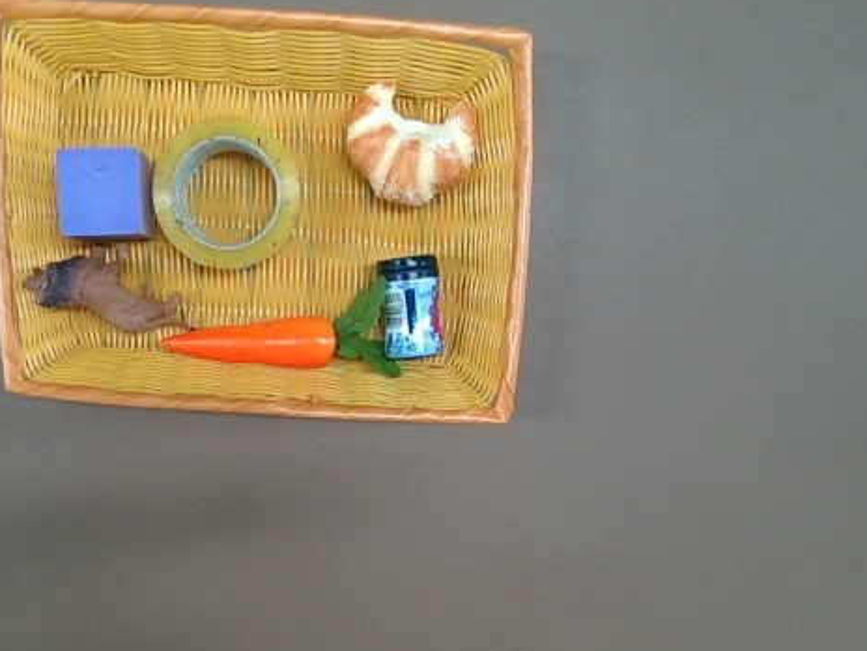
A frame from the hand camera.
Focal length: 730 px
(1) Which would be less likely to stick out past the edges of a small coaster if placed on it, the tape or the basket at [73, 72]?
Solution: The tape
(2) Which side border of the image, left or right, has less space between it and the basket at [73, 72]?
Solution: Left
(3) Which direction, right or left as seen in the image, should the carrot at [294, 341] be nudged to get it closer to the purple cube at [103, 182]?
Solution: Left
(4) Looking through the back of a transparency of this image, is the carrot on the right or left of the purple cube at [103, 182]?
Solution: Left
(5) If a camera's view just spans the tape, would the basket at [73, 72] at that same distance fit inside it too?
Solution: No
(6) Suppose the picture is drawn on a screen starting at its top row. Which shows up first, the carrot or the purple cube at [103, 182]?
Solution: The purple cube
